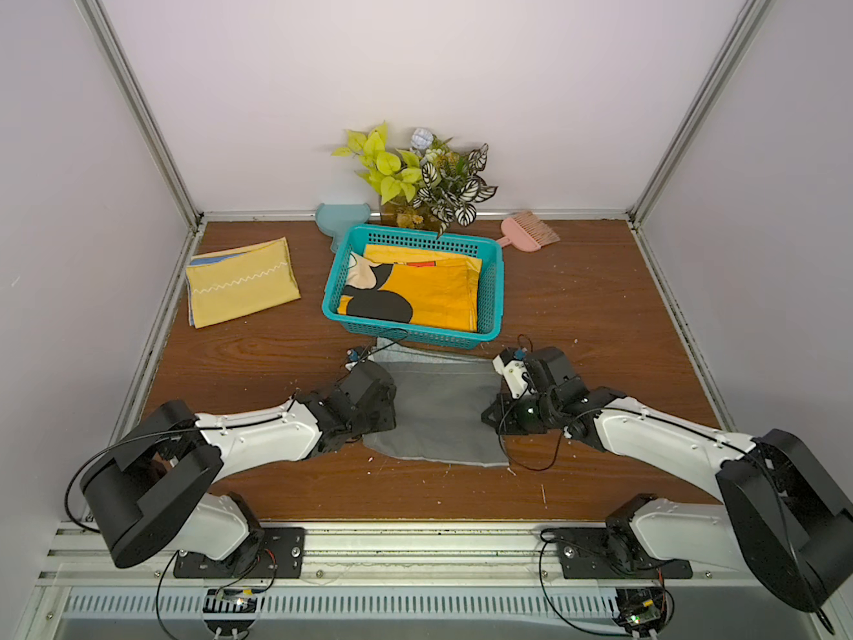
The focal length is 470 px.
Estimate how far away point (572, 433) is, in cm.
64.6
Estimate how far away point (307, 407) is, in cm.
63.3
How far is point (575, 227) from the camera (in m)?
1.213
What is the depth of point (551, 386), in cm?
69.2
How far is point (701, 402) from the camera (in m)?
0.923
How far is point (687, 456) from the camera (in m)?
0.499
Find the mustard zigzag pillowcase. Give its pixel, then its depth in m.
(257, 276), 1.100 m
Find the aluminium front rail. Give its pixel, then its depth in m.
(517, 552), 0.764 m
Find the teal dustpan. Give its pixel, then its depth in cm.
(335, 220), 122.2 cm
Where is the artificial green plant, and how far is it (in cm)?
(430, 184), 94.3 cm
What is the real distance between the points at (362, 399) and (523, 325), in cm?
49.1
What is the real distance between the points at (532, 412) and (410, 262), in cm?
44.4
